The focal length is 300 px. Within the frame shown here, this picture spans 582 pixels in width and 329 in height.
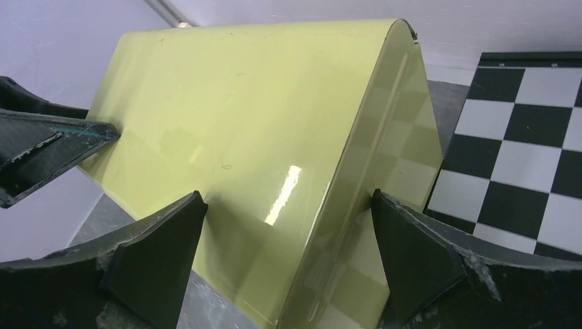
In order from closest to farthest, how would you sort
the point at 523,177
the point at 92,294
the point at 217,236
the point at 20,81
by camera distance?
the point at 92,294, the point at 217,236, the point at 523,177, the point at 20,81

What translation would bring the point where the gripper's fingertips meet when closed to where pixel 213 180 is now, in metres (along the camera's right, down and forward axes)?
(-0.037, -0.009, 0.001)

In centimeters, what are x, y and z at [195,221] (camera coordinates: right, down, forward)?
(-4.3, 2.5, 13.5)

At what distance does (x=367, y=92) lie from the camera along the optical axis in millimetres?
116

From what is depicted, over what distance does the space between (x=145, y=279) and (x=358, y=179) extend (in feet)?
0.284

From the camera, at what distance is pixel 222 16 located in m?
0.538

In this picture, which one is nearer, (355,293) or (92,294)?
(92,294)

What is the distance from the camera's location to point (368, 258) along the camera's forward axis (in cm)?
15.4

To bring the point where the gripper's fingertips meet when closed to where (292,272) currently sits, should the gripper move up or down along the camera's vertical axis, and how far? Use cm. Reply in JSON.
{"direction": "down", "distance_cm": 2.4}

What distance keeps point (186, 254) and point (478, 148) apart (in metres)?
0.266

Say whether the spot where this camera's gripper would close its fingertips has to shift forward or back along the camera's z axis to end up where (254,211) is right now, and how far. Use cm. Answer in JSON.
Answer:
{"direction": "back", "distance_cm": 1.9}

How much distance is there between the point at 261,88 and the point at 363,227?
3.32 inches

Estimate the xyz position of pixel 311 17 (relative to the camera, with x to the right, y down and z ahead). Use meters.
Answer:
(0.030, -0.199, 0.397)

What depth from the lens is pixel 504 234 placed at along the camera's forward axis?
9.20 inches

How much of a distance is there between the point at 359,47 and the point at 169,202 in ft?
0.417

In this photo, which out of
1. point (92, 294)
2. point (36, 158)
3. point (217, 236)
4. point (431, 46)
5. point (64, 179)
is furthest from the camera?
point (64, 179)

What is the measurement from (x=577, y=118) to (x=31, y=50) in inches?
28.94

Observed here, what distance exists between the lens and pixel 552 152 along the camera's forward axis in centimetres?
24.0

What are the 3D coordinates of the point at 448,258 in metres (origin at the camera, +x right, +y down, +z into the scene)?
(0.042, 0.024, 0.077)

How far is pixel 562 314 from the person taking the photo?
0.163 feet

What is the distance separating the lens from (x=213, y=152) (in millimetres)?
156

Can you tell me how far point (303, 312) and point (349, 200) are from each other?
0.050 metres

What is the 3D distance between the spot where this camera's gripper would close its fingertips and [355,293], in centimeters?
6.2

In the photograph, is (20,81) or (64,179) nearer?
(20,81)

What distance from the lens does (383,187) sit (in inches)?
5.84

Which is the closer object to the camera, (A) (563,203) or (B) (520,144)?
(A) (563,203)

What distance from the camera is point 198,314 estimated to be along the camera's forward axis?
1.150 ft
